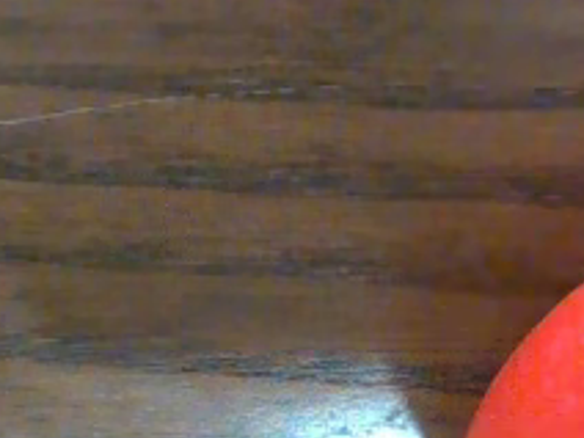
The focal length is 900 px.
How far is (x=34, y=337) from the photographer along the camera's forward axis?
8.9cm

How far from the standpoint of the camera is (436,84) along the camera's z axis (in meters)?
0.08

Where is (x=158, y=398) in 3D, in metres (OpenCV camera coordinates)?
(-0.014, 0.018, 0.092)

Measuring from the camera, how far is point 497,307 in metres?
0.09

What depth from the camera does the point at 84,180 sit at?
3.34 inches

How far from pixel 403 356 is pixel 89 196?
0.115ft

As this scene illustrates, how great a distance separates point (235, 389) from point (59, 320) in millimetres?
19

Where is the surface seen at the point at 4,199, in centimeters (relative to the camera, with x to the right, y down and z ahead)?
(-2.8, -0.2, 8.5)

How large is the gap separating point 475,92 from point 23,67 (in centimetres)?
4.2

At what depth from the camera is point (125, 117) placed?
0.08 m

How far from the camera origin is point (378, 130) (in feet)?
0.28

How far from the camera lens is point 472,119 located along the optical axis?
84 mm

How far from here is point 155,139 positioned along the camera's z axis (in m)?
0.08

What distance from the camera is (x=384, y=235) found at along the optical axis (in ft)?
0.29

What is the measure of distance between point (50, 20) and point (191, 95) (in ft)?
0.05

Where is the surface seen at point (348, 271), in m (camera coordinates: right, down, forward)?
(0.006, 0.005, 0.088)
